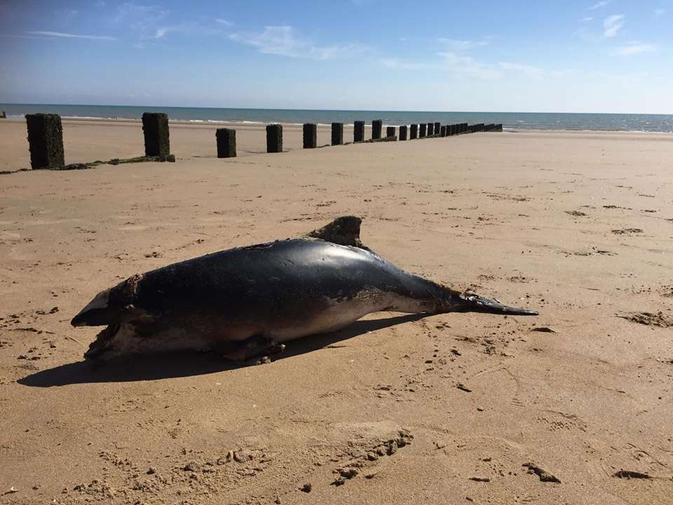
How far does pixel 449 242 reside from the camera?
525 centimetres

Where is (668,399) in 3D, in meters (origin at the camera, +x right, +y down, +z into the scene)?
(1.47, 0.65, 2.48)

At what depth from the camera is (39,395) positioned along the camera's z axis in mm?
2484

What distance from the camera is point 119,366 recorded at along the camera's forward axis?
9.05ft

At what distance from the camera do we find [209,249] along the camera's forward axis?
4.84m

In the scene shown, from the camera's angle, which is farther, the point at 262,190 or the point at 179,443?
the point at 262,190

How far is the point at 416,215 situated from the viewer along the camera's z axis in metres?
6.45

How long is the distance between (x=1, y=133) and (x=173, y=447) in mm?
21618

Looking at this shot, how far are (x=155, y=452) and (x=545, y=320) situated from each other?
2.41 m

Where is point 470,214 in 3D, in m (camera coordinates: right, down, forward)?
(1.56, -0.45, 6.57)

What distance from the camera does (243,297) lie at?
109 inches

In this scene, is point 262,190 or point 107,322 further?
point 262,190

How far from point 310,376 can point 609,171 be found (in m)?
10.2

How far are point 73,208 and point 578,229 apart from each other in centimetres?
567

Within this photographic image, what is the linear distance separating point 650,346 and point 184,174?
813cm

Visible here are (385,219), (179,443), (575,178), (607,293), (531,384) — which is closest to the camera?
(179,443)

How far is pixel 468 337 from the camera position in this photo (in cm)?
322

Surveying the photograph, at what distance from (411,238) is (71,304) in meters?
3.02

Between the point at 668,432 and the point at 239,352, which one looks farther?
the point at 239,352

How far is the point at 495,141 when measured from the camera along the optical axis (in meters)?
23.1

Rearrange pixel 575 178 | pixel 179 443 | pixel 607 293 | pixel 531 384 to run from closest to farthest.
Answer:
pixel 179 443 < pixel 531 384 < pixel 607 293 < pixel 575 178

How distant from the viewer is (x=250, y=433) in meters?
2.22

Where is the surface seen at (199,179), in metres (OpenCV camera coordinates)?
(-2.23, -1.18, 9.13)
